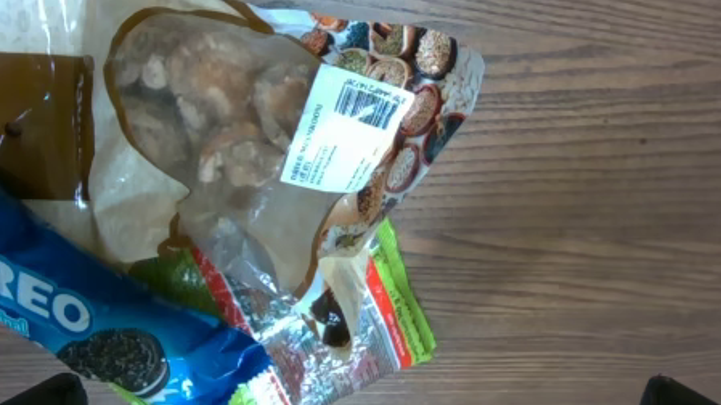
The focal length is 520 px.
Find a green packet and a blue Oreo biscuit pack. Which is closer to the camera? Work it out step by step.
Green packet: at (291, 394), depth ≈ 28.5 cm
Blue Oreo biscuit pack: at (137, 341), depth ≈ 22.3 cm
Depths: 22.3 < 28.5
Answer: blue Oreo biscuit pack
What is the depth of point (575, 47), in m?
0.302
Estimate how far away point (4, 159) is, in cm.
24.9
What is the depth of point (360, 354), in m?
0.296
